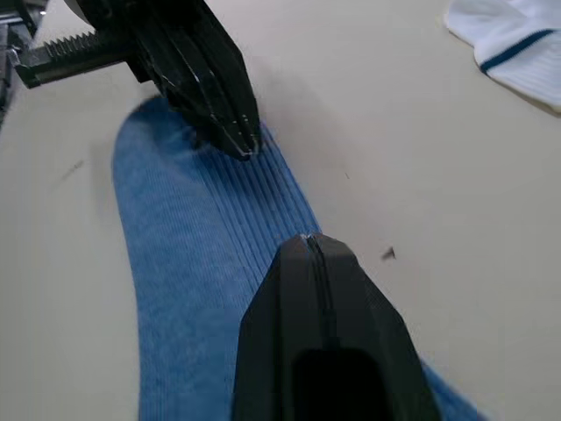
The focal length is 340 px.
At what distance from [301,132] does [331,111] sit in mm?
24

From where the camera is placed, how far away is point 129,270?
12.3 cm

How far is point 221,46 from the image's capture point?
0.417 ft

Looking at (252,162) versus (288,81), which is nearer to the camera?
(252,162)

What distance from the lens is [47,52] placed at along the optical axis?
13.6cm

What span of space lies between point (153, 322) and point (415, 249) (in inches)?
3.65

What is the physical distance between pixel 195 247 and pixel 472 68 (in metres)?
0.186

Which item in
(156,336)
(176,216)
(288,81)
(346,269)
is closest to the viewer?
(346,269)

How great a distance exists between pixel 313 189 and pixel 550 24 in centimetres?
19.1

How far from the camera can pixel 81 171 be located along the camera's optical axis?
160 mm

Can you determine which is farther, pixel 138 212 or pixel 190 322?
pixel 138 212

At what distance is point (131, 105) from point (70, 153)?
0.040 metres

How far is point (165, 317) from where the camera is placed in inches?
4.31

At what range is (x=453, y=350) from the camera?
10.0 centimetres

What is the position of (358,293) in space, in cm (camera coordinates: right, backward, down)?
(1.5, -6.8, 1.6)

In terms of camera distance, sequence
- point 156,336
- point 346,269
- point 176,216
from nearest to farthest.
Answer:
1. point 346,269
2. point 156,336
3. point 176,216

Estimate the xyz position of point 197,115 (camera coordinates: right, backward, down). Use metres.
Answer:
(-0.030, -0.125, -0.035)

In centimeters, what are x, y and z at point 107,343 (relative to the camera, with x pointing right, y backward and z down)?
(-5.5, -10.8, 4.2)

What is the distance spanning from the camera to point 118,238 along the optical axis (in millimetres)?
133

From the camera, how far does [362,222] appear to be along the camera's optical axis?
0.426 ft

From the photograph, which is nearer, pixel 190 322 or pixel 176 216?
pixel 190 322

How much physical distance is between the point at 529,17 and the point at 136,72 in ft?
0.789

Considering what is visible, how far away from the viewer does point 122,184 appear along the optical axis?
0.491 ft
